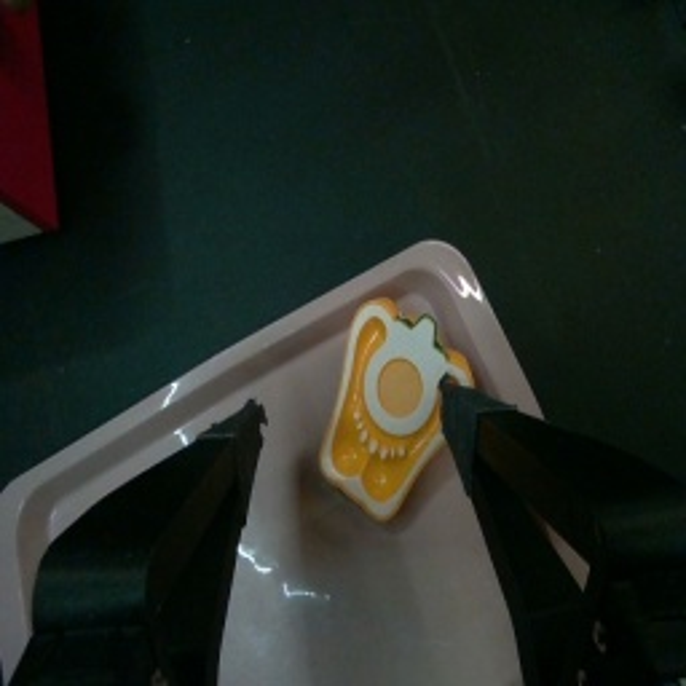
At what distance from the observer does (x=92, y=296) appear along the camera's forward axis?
181 millimetres

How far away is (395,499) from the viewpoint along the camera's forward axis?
147 millimetres

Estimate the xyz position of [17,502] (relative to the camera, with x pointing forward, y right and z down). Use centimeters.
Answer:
(16.3, -12.8, 4.6)

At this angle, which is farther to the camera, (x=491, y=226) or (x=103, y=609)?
(x=491, y=226)

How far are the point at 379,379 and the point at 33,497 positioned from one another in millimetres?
141

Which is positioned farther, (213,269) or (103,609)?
(213,269)

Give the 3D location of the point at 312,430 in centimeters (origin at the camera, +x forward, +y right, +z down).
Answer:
(17.1, -1.3, 2.6)

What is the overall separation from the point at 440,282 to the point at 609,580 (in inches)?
4.21

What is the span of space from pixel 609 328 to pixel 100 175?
224mm

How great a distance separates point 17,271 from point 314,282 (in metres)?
0.131

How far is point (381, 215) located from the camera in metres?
0.179

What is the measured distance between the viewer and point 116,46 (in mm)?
191

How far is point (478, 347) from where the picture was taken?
0.529 feet

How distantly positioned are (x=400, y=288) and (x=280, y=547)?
9.2 cm

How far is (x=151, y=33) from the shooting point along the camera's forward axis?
0.191 metres

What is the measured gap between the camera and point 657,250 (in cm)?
17.3

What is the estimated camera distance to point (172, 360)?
17.7 cm

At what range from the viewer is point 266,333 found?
0.167 meters

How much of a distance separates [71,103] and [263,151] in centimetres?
9.2

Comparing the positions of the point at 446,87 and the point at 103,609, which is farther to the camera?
the point at 446,87

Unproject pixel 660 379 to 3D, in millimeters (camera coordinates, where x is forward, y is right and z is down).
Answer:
(169, 128, 10)
